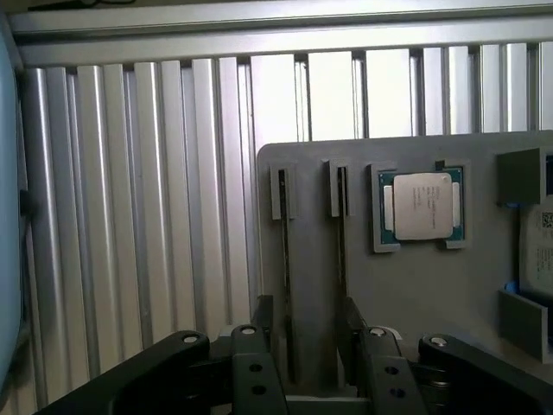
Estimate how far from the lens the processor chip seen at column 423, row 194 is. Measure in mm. Estimated at 215 mm.
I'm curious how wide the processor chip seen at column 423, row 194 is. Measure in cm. About 3.7 cm.
